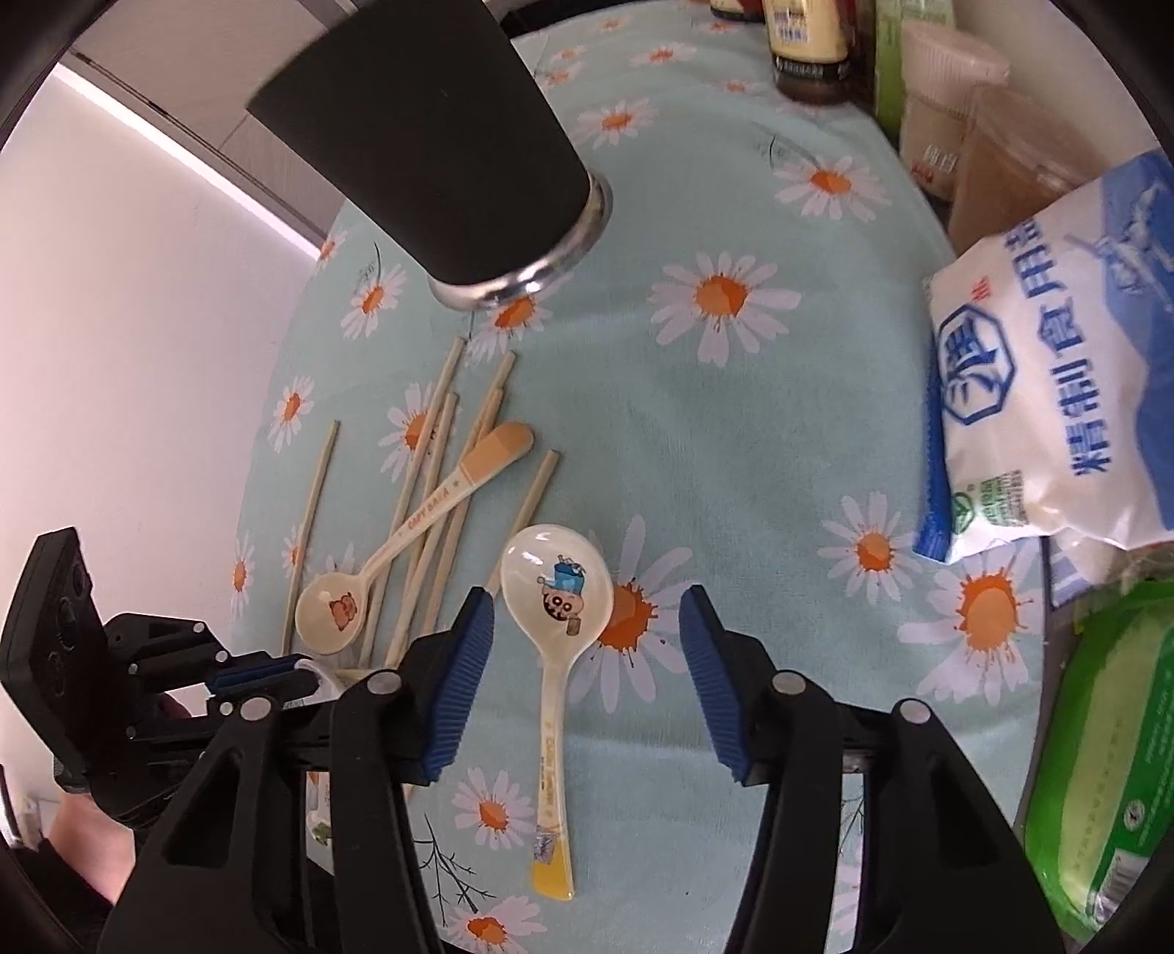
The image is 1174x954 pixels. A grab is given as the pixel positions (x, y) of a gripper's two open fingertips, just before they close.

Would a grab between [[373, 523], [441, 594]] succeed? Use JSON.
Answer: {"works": true}

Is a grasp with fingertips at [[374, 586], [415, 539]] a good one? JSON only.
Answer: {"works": false, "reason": "too_narrow"}

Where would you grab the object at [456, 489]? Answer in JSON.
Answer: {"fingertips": [[394, 520], [415, 585]]}

